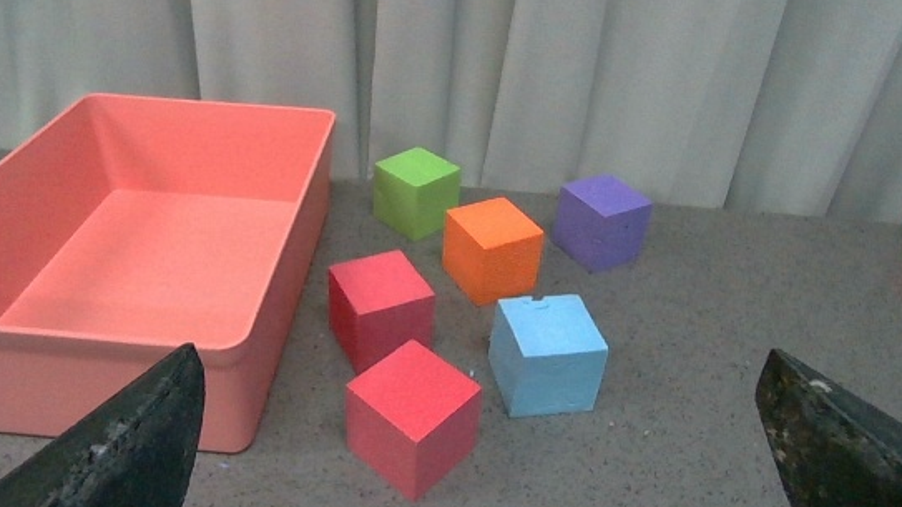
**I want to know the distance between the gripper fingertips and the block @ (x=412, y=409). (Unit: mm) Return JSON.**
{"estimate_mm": 294}

